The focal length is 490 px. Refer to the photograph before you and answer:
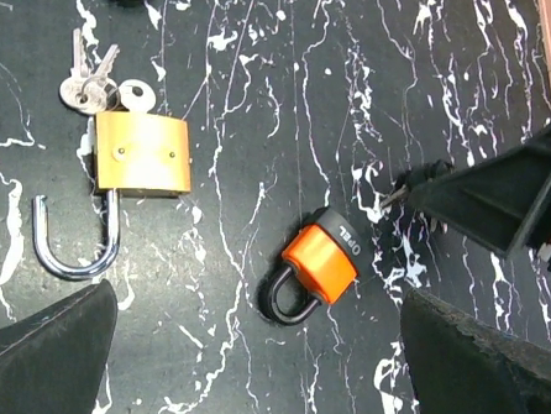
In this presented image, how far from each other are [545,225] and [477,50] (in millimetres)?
223

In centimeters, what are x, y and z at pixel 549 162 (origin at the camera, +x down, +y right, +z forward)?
(-2.4, 15.0, 27.1)

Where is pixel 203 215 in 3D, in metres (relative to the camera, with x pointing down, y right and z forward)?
(0.005, -0.040, 0.270)

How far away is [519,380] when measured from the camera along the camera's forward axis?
7.9 cm

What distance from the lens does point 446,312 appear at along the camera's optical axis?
11.5 cm

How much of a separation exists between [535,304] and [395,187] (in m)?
0.179

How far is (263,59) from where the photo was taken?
315 mm

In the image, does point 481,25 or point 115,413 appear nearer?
point 115,413

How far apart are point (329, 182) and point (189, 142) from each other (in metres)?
0.103

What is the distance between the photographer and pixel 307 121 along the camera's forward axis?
0.323m

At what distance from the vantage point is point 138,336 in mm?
238

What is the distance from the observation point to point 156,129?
248mm

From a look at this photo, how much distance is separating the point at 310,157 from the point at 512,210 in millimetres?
124

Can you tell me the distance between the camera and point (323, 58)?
0.343 m

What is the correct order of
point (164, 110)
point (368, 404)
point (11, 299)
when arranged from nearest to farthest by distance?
point (11, 299)
point (164, 110)
point (368, 404)

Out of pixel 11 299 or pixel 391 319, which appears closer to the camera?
pixel 11 299

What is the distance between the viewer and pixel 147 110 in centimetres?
25.5

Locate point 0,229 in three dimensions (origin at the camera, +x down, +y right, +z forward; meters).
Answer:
(0.010, -0.125, 0.216)

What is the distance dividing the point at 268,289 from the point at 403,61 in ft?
0.731

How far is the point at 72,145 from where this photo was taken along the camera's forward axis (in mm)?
241

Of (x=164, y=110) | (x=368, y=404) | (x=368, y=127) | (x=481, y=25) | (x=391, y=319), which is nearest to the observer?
(x=164, y=110)

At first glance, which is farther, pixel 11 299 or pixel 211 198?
pixel 211 198

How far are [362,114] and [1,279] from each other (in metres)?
0.253
